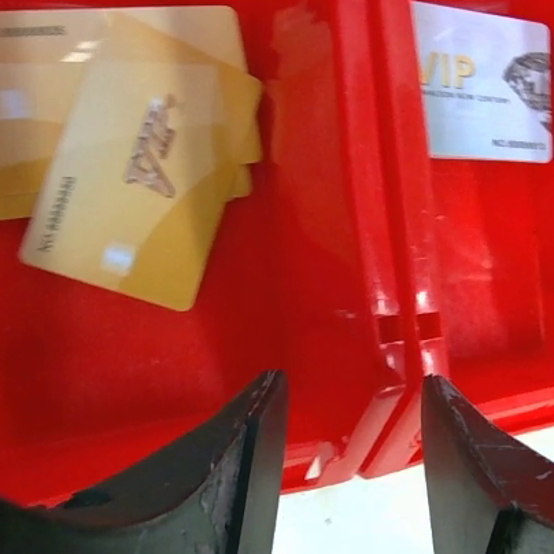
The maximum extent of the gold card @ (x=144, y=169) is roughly 7.6 cm.
